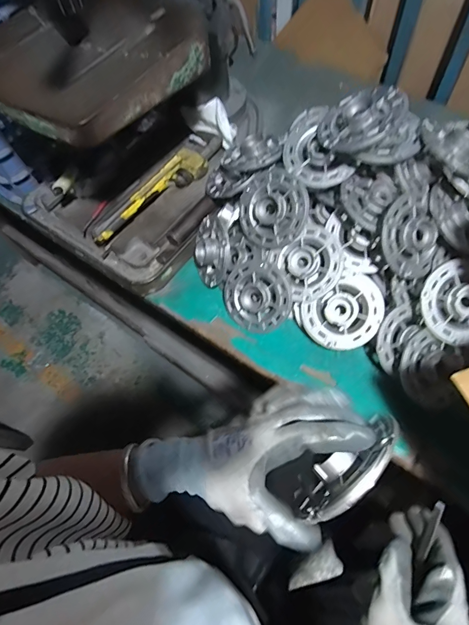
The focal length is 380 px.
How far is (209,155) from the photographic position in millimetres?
680

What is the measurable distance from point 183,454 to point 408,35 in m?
0.932

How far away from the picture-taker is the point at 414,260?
509 mm

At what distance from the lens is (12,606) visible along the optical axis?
0.186 metres

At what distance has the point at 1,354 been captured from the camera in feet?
4.552

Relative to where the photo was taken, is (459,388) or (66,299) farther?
(66,299)

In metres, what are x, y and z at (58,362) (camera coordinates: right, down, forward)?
(-0.633, 0.178, 1.357)

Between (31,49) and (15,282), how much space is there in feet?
4.073

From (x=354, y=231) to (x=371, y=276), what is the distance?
0.229 feet

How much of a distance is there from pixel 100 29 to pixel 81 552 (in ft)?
1.912

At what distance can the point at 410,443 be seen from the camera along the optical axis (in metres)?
0.505

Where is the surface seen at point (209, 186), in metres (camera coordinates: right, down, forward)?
(-0.043, -0.217, 0.651)

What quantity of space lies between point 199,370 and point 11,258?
102.0cm

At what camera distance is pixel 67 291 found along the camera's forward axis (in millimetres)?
1486

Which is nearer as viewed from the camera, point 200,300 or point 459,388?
point 459,388

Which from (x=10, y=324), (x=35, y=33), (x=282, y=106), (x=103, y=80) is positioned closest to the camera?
(x=103, y=80)

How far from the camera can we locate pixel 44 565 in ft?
0.706

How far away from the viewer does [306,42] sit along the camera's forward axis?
887mm

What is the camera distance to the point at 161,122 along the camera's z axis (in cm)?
73.3

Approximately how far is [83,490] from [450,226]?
0.513 m

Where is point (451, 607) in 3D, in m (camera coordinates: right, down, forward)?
(0.149, 0.203, 0.259)

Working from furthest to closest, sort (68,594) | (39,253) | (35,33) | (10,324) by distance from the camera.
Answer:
1. (10,324)
2. (39,253)
3. (35,33)
4. (68,594)

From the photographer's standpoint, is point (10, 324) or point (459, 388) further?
point (10, 324)
